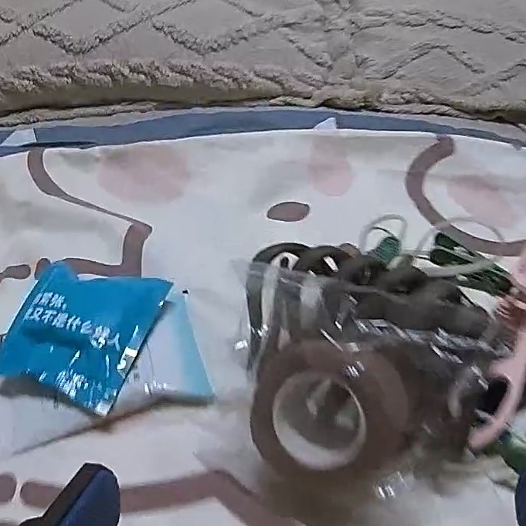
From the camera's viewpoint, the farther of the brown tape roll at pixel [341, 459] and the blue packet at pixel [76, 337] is the blue packet.
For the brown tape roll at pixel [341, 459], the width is 0.047 metres.
